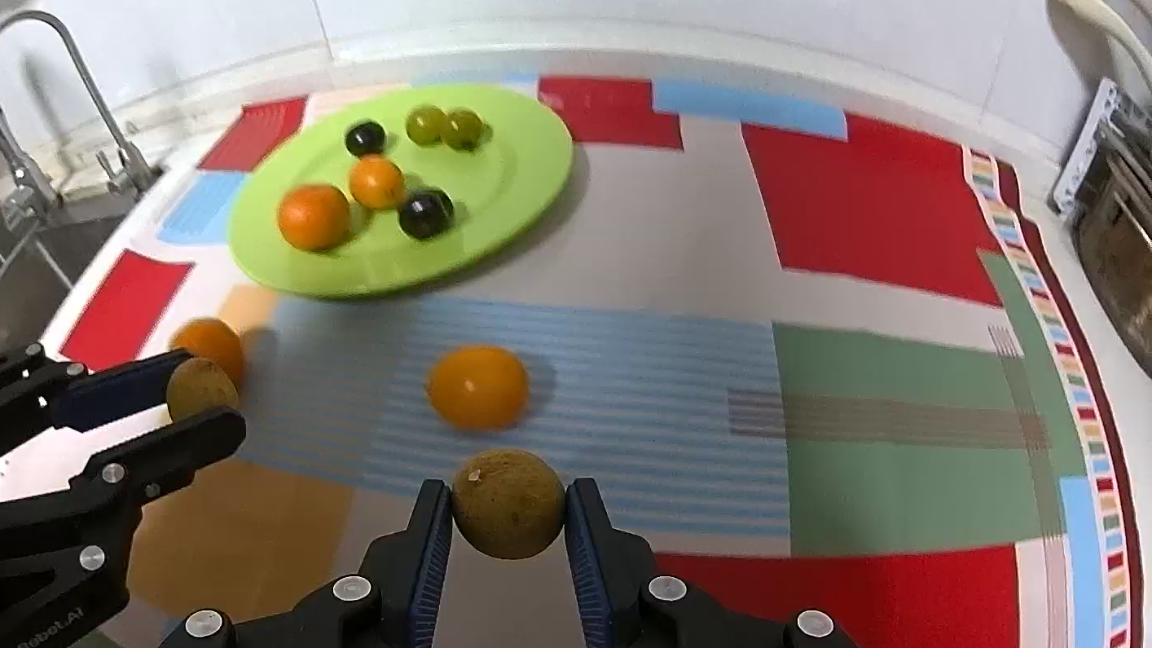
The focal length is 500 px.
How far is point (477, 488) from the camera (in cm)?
11.0
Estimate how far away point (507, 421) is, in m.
0.183
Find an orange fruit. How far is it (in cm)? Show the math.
Position in the image: (475, 388)
Edges: (425, 387), (528, 387)
Apparent span = 528 - 425 = 103 px
Physical span ≈ 3.9 cm
Distance from the camera = focal length * physical span / apparent span = 500 * 3.9 / 103 = 18.9 cm
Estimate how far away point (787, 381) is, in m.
0.193
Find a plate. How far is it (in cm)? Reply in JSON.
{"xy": [502, 186], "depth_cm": 27.3}
